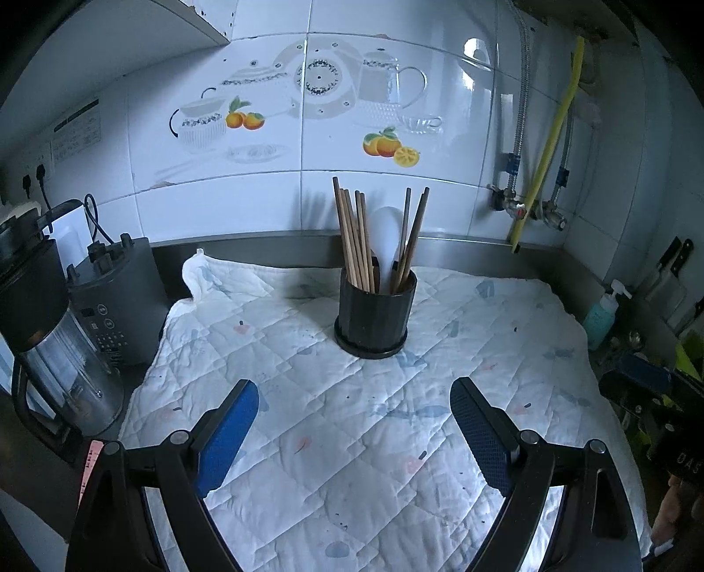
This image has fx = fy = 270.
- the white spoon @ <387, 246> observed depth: 15.6in.
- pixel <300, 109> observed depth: 13.3in.
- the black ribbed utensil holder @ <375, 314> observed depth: 13.6in.
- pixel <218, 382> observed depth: 12.8in.
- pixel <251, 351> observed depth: 14.9in.
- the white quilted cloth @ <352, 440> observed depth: 11.2in.
